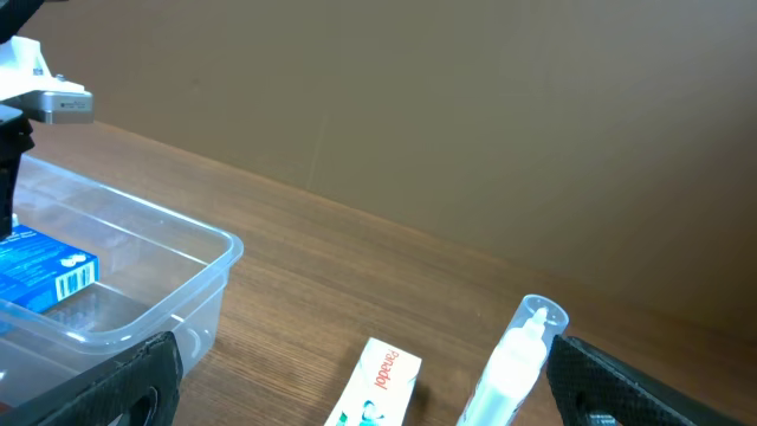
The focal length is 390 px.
range to the white carton @ (374, 398) from gripper tips ... 8.6 inches.
remaining stroke from the jaw tips to the blue box @ (49, 270) ... 7.2 inches.
the blue box @ (49, 270) lateral side vs the fingertips ... Left.
